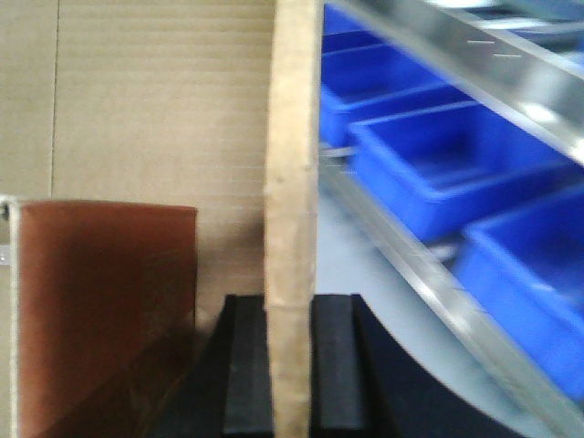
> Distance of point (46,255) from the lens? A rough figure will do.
About 0.12 m
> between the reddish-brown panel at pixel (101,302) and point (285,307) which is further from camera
The reddish-brown panel at pixel (101,302)
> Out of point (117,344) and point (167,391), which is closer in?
Point (117,344)
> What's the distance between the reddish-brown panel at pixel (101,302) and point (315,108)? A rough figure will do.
About 0.10 m
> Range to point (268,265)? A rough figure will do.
About 0.08 m
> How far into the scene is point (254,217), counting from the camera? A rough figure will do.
About 0.26 m
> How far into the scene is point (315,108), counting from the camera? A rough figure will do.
About 0.08 m
